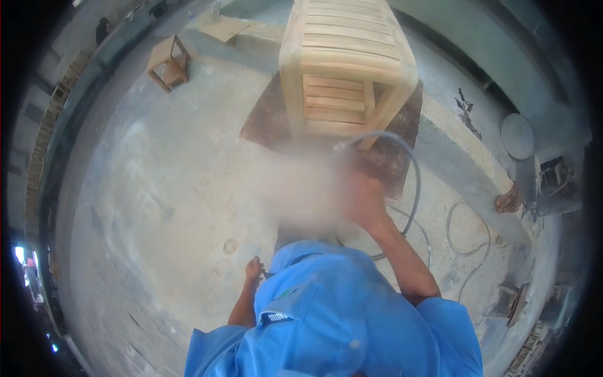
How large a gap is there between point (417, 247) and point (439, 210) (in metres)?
0.38

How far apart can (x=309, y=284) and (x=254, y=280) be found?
0.34 meters

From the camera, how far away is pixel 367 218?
1.029ft

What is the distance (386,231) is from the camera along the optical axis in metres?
0.31

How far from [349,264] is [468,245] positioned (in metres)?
1.70

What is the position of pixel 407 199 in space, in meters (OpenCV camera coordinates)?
(0.783, 0.075, 1.316)

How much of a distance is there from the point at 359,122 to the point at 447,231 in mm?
1387

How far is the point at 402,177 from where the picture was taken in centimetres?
73.0

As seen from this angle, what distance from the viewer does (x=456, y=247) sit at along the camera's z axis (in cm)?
126.8

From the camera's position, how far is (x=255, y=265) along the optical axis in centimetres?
62.7

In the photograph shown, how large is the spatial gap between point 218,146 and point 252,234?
756 mm

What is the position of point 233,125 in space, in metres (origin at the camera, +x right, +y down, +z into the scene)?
(-0.583, -0.536, 1.473)

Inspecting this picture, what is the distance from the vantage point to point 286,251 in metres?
0.56

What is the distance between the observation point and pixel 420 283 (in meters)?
0.28

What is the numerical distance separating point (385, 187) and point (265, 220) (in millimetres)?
892

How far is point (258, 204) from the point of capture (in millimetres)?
1372

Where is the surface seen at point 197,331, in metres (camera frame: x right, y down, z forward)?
(-0.218, 0.290, 0.269)

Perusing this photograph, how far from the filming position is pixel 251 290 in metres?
0.49
